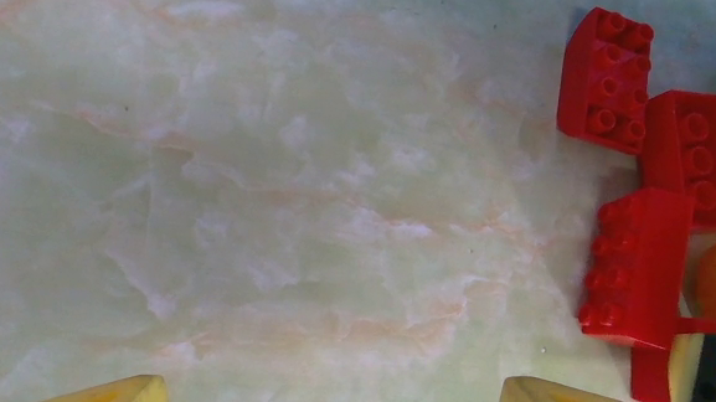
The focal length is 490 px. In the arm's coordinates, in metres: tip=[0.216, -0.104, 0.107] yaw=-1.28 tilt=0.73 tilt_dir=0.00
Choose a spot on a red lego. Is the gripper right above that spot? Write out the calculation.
Red lego: pixel (607, 53)
Where the gripper would land: (271, 339)
Offset right in the picture ≈ 0.144 m
Offset up in the picture ≈ 0.126 m
Picture right, in the arm's axes = (cos(yaw), sin(yaw)) = (cos(-1.28), sin(-1.28)) = (0.287, -0.958)
Picture up, in the arm's axes = (-sin(yaw), cos(yaw)) = (0.958, 0.287)
Move = offset right · picture right + offset up · picture up = 0.144 · (0.287, -0.958) + 0.126 · (0.958, 0.287) = (0.162, -0.102) m
Target = tip + move = (0.216, -0.104) + (0.162, -0.102) = (0.378, -0.206) m
Distance to move = √(0.162² + (-0.102)²) = 0.191 m
Lined up (within 0.02 m)? 0.191 ≥ 0.02, so no
